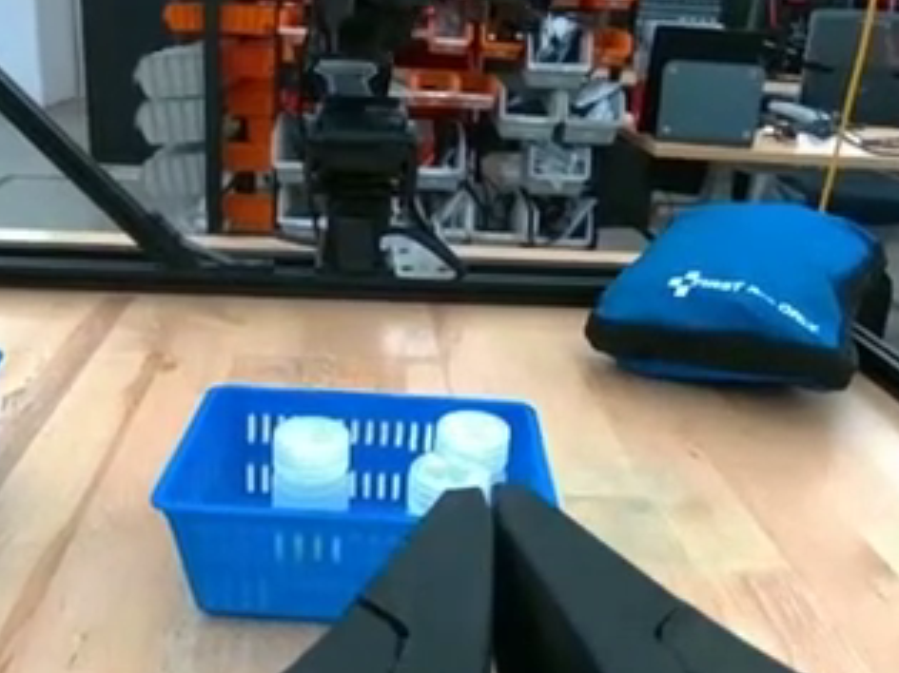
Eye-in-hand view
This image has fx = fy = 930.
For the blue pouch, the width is 0.16 m.
